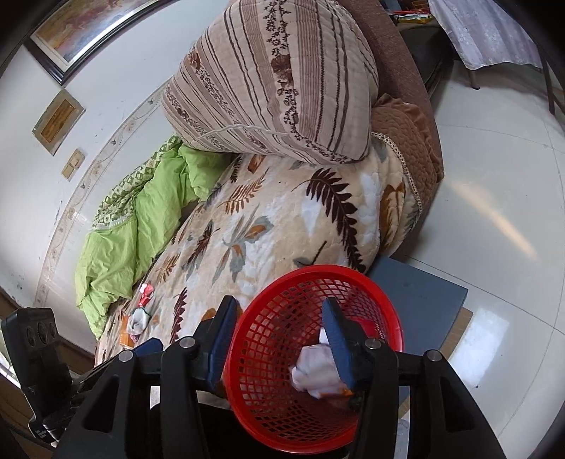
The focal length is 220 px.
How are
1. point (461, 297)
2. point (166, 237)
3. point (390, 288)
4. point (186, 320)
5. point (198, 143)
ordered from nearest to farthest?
point (461, 297)
point (390, 288)
point (186, 320)
point (198, 143)
point (166, 237)

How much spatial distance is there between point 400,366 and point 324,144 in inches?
11.24

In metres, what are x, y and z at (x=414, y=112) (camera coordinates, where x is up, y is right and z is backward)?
(0.269, 0.279, -0.320)

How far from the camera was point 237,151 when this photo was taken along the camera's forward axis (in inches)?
26.67

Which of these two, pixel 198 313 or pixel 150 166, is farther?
pixel 150 166

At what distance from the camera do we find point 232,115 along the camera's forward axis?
1.383ft

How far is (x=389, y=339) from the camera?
0.502ft

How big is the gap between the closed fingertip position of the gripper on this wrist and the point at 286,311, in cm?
17.4

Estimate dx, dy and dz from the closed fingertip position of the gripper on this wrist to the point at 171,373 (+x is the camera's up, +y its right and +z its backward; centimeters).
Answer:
(-0.8, -3.8, 7.1)

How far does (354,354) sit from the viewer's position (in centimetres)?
7.2

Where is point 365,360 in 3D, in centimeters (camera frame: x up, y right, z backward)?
(-4.4, 3.3, -6.9)

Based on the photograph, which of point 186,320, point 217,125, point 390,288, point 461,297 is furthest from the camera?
point 217,125

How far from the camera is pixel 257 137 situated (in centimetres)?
44.0

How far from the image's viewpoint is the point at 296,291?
275 millimetres

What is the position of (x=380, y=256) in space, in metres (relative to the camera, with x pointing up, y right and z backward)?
(-0.024, 0.195, -0.385)

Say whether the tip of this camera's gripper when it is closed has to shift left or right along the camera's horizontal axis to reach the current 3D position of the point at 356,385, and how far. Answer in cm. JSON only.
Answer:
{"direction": "right", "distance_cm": 2.6}

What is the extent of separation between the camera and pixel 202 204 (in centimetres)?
78.5

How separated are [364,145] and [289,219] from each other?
170 mm

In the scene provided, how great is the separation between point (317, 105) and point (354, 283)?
0.710 feet

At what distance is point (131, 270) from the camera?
29.35 inches

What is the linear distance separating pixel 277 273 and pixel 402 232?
27.7cm

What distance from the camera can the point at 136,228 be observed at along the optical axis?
2.552 ft

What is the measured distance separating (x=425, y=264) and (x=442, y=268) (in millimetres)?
56

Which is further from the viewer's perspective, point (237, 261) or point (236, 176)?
point (236, 176)

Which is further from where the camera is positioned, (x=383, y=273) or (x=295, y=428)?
(x=383, y=273)

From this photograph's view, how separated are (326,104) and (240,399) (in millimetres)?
374

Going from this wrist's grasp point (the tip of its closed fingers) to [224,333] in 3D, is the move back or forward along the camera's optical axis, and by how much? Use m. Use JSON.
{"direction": "back", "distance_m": 0.040}
